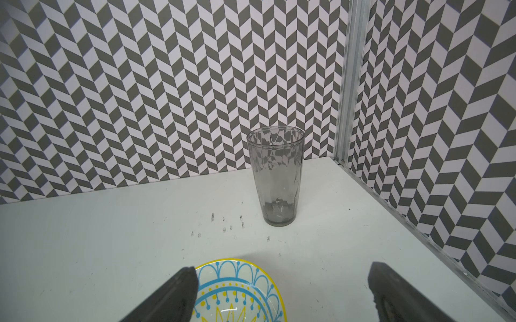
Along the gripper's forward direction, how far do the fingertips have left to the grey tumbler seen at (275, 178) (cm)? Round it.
16 centimetres
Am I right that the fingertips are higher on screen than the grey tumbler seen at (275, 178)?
nope
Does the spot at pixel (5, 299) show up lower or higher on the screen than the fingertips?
lower
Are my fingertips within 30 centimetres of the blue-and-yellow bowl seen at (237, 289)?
yep
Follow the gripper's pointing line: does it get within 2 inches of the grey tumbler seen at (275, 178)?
yep
